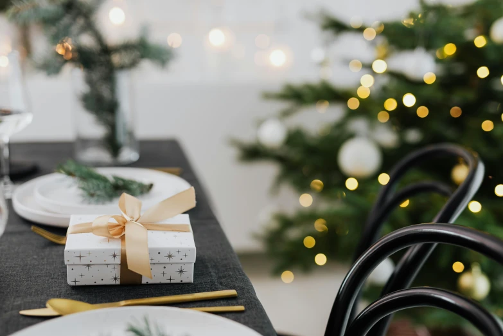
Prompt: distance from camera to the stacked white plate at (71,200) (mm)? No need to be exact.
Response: 1048 mm

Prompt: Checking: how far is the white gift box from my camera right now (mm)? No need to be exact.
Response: 839 mm

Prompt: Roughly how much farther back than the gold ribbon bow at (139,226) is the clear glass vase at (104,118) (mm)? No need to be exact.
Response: 535 mm

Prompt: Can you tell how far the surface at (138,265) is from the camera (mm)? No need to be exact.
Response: 828 mm

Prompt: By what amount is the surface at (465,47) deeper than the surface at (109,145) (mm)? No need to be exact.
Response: 469 mm

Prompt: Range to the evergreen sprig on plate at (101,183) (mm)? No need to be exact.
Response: 1037 mm

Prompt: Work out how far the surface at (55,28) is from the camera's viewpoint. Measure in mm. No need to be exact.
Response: 1332 mm

